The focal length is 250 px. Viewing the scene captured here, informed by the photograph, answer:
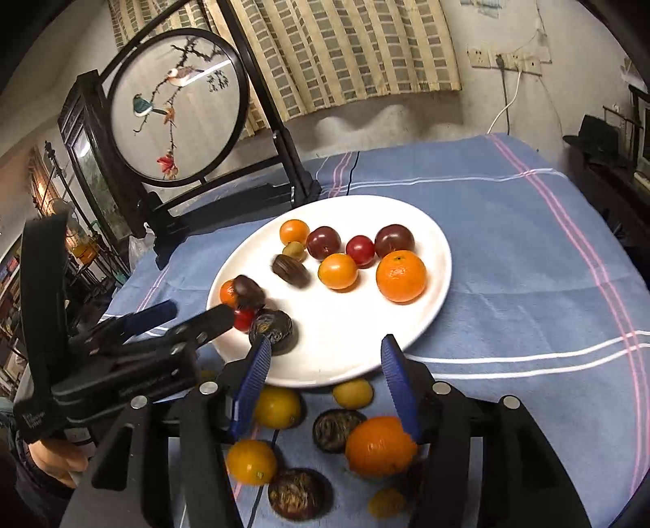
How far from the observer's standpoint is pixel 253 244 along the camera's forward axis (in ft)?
1.061

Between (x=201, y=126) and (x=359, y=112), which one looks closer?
(x=201, y=126)

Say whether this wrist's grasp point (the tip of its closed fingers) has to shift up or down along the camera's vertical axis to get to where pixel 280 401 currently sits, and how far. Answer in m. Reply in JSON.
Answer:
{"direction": "down", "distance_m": 0.051}

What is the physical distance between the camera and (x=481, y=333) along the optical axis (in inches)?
6.73

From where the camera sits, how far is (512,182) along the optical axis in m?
0.286

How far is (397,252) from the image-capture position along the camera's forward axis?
0.207 meters

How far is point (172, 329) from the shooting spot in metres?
0.114

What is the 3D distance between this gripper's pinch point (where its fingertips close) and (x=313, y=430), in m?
0.074

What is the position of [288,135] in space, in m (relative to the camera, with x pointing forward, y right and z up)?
(0.332, -0.057, 0.213)

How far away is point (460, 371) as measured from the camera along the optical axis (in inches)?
6.20

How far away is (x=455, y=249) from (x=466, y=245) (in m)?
0.015

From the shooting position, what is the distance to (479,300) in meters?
0.192

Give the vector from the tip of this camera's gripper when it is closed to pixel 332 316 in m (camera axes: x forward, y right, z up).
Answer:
(0.102, 0.004, 0.000)

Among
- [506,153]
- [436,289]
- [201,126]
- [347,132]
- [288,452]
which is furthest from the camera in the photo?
[347,132]

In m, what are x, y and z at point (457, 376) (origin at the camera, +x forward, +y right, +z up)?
(0.156, 0.096, -0.074)

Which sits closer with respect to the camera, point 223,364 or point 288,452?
point 288,452

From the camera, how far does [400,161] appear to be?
0.434 m

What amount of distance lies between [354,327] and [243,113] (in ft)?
1.134

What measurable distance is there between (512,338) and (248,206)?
41.8 cm

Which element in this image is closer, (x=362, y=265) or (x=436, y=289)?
(x=436, y=289)

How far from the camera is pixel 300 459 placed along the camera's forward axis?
14.6 cm

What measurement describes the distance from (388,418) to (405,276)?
11.1 cm

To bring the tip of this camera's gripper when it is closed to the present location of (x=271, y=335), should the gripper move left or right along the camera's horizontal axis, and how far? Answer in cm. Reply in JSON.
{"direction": "left", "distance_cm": 4.7}

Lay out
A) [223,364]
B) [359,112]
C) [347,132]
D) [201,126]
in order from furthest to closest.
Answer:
1. [347,132]
2. [359,112]
3. [201,126]
4. [223,364]

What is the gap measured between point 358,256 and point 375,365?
0.124 meters

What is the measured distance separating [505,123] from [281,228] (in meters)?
0.989

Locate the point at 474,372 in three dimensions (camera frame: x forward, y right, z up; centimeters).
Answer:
(15.2, 11.0, -7.1)
